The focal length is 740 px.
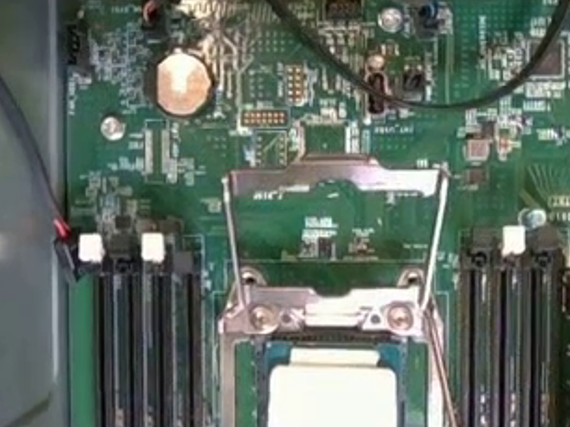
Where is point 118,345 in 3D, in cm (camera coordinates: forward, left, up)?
(24.9, 5.7, -4.5)

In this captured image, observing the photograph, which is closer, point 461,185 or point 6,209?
point 6,209

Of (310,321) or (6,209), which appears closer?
(6,209)

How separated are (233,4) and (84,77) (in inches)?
2.22

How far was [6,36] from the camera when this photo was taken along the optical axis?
20.9cm

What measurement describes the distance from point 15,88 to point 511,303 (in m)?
0.17

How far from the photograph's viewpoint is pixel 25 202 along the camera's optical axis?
0.22 meters

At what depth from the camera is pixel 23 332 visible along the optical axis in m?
0.22

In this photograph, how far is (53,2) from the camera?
0.802 ft

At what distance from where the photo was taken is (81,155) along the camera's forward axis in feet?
0.83

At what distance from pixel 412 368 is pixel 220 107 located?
0.11m

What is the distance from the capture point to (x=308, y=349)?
0.796ft

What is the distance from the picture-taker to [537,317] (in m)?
0.24

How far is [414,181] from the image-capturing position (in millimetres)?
201

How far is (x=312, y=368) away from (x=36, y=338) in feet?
0.29

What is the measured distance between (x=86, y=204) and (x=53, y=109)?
0.110 feet

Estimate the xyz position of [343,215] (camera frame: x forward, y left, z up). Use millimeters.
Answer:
(249, -20, -1)

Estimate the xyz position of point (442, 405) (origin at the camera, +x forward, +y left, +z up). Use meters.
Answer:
(0.246, -0.053, -0.065)

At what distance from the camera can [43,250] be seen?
0.776 ft

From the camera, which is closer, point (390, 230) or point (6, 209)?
point (6, 209)

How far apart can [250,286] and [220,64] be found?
7.6cm
